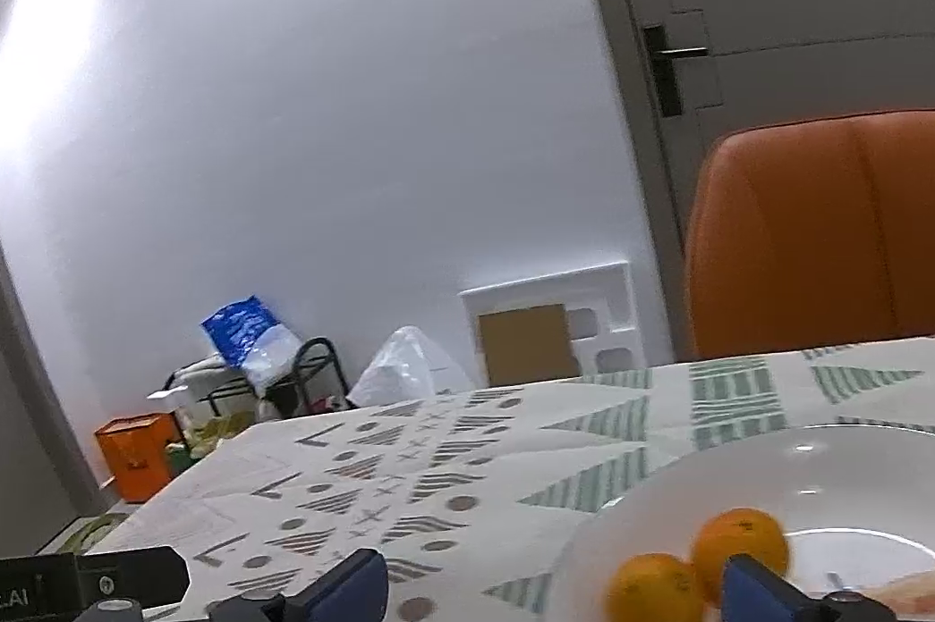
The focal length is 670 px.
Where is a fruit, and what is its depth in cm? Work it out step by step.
Pixel: (653, 595)
Endpoints: (605, 612), (702, 599)
Span in the image = √((702 − 605)² + (612 − 599)²) = 98 px
Real span ≈ 3.7 cm
Depth = focal length × real span / span in the image = 670 × 3.7 / 98 = 25.3 cm
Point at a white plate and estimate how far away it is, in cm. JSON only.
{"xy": [871, 507], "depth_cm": 27.6}
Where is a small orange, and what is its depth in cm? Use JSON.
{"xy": [737, 531], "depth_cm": 25.1}
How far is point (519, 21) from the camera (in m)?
1.49
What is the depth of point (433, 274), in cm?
184.4
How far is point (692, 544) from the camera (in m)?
0.28
